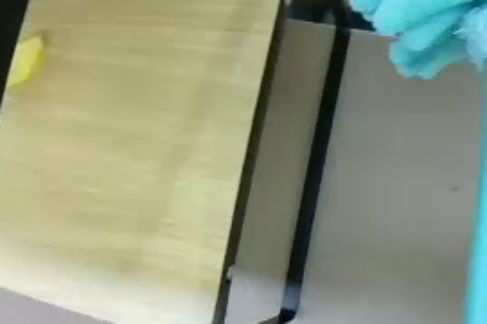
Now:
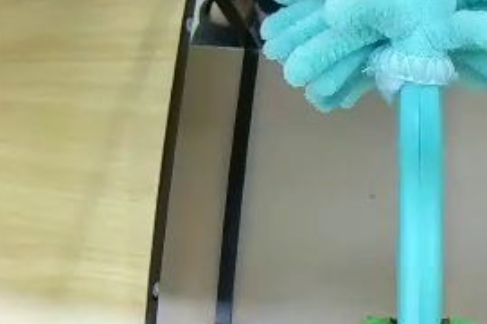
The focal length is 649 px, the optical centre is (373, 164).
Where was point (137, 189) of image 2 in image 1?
[219, 166]
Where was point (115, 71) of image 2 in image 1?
[205, 40]
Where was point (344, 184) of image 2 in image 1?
[427, 175]
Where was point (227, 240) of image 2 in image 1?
[301, 221]
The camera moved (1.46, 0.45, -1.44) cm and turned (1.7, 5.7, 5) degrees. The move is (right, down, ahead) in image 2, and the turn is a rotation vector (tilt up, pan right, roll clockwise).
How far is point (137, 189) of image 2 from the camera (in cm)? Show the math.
In image 1: (219, 166)
Lens distortion: too large to triangulate
Depth ≈ 28.5 cm
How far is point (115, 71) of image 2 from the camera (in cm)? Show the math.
In image 1: (205, 40)
Lens distortion: too large to triangulate
Depth ≈ 29.2 cm
